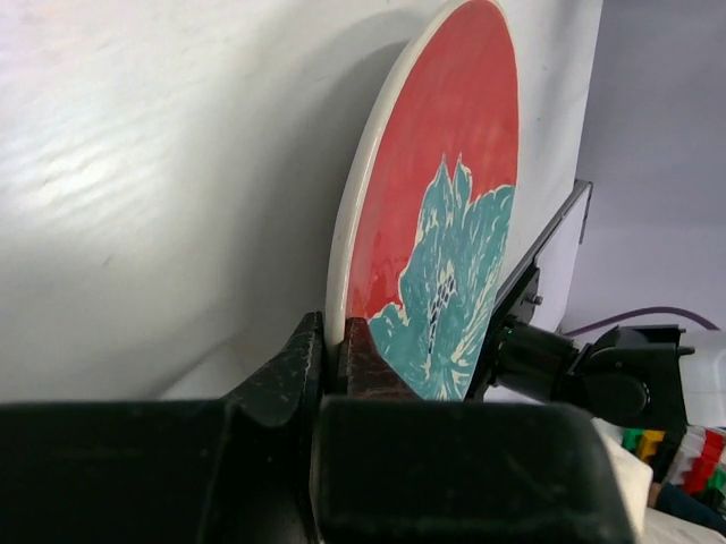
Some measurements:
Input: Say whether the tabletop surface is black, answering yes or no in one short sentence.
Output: No, the surface is white.
Input: Say whether the floral plate at pixel (x=442, y=170) sits closer to the lens than the spot at (x=723, y=416) does. Reply YES or NO.
Output: YES
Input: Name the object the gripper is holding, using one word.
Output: Plate
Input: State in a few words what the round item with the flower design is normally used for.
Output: Serving food
